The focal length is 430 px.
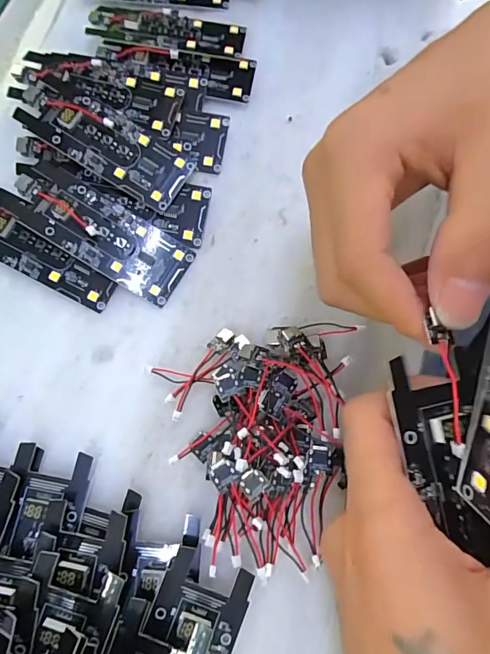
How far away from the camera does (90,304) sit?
228mm

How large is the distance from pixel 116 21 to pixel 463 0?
239 millimetres

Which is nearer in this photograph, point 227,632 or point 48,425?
point 227,632

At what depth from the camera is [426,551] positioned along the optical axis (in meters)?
0.13

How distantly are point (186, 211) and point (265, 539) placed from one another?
176 mm

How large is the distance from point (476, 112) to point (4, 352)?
0.760 ft

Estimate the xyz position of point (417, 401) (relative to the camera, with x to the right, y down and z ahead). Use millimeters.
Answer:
(62, 27, 155)

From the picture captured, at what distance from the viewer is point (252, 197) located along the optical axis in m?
0.25

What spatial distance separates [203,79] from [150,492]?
246 millimetres

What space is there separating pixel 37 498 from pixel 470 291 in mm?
196

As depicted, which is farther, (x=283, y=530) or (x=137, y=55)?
(x=137, y=55)

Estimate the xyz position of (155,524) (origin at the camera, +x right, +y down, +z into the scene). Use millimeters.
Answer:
(-42, 92, 196)

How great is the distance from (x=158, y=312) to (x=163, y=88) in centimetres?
13.8

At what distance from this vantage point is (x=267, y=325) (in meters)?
0.23

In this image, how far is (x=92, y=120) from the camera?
0.787ft

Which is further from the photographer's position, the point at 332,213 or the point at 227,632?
the point at 227,632

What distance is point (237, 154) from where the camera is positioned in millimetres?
262

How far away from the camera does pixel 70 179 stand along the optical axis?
23.3 centimetres

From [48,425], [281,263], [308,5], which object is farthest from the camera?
[308,5]

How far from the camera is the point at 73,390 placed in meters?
0.22

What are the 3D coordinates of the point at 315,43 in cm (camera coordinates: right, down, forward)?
(4.7, -18.9, 29.2)

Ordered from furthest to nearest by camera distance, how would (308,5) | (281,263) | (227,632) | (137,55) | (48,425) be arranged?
(308,5) > (137,55) > (281,263) > (48,425) > (227,632)

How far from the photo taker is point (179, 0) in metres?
0.29
